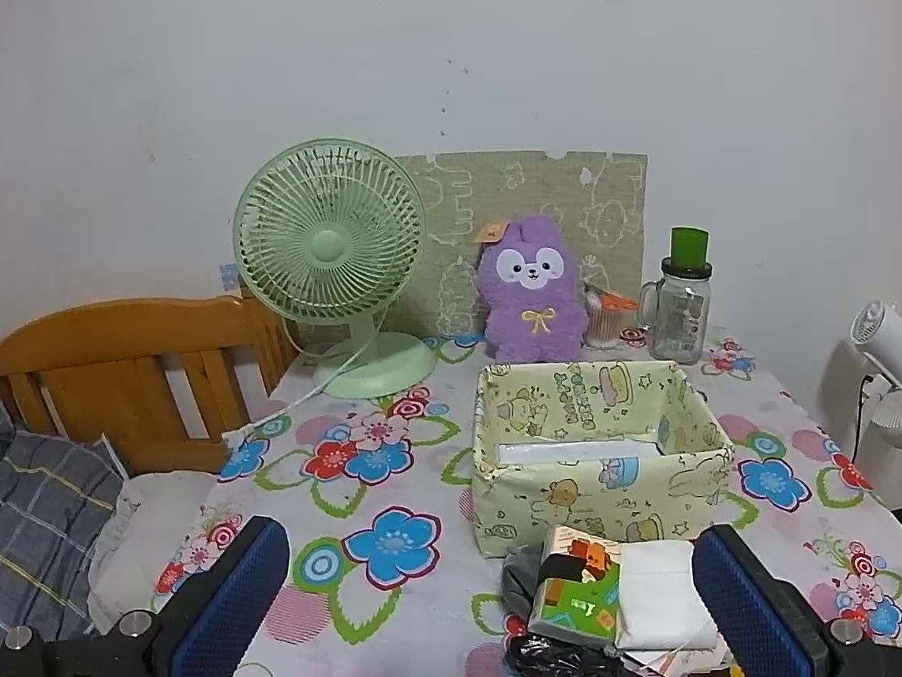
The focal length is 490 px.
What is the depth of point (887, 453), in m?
0.967
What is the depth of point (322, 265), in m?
0.485
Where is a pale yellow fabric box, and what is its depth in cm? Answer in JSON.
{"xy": [647, 401], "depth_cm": 47.0}
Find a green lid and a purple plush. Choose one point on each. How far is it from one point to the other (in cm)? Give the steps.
Green lid: pixel (686, 241), depth ≈ 59.0 cm
Purple plush: pixel (537, 319), depth ≈ 63.0 cm
Difference in the image plane ≈ 22.6 cm
Depth difference = 63.0 − 59.0 = 4.0 cm
Total distance = √(difference in the image plane² + depth difference²) = √(22.6² + 4.0²) = 23.0 cm
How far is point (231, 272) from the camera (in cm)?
70.6
